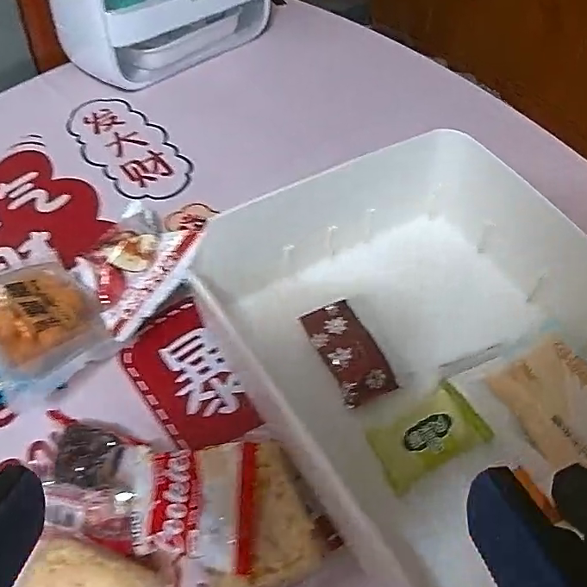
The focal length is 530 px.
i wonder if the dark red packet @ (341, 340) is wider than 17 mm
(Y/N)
Y
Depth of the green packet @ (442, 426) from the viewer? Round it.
~0.32 m
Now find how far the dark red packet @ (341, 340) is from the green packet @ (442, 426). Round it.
~0.09 m
